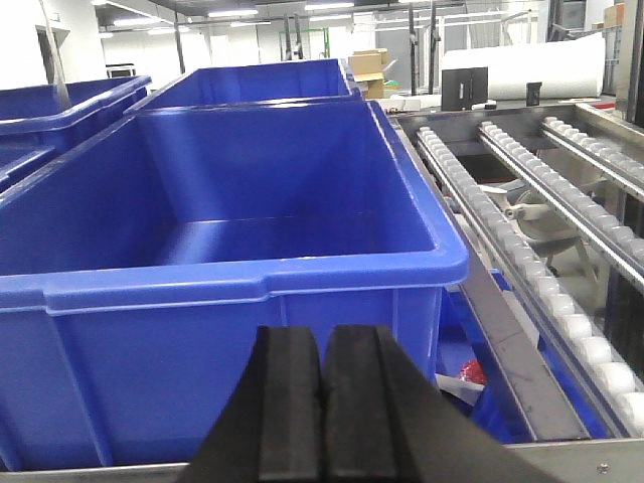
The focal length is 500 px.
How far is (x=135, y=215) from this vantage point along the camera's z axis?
2.133 feet

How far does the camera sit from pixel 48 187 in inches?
18.47

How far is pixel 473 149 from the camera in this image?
4.145ft

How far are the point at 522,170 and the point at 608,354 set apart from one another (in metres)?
0.58

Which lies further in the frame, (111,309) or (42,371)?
(42,371)

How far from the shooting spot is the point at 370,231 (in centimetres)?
68.0

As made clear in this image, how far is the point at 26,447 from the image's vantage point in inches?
14.07

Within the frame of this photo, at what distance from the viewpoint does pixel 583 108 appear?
1.18 metres

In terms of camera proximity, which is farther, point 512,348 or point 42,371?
point 512,348

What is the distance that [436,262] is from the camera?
289 mm

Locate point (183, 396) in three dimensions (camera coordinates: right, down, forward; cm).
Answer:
(-9.2, 11.5, 33.5)

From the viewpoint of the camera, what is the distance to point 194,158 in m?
0.72

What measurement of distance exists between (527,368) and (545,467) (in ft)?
0.29

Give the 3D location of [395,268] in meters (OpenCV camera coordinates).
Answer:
(0.043, 0.025, 0.286)

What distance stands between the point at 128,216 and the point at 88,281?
35.9cm

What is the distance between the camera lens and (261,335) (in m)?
0.11

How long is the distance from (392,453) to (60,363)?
0.31 m

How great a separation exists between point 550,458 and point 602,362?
0.16 meters

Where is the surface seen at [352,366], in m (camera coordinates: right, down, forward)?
(0.006, 0.028, 0.098)

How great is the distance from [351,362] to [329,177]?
0.64 m

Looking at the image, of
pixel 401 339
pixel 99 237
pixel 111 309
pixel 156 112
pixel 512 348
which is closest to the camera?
pixel 111 309

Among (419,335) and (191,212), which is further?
(191,212)

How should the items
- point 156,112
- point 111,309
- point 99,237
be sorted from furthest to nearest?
point 156,112 > point 99,237 > point 111,309
